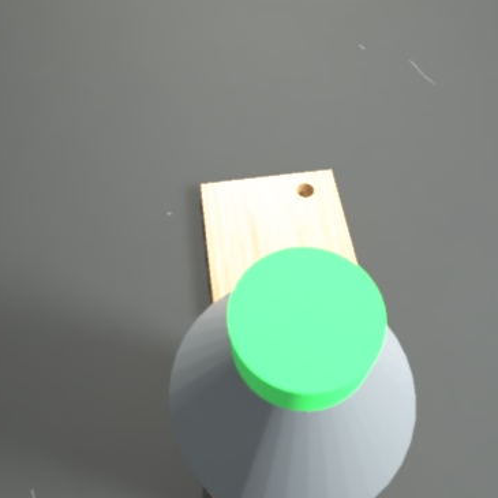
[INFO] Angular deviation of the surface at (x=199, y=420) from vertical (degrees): 32 degrees
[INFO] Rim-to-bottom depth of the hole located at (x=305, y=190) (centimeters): 0.9cm
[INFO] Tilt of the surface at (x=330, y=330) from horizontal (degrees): 0 degrees
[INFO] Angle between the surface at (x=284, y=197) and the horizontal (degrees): 0 degrees
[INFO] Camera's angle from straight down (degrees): 30 degrees
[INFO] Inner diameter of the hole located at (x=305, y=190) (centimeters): 1.1cm
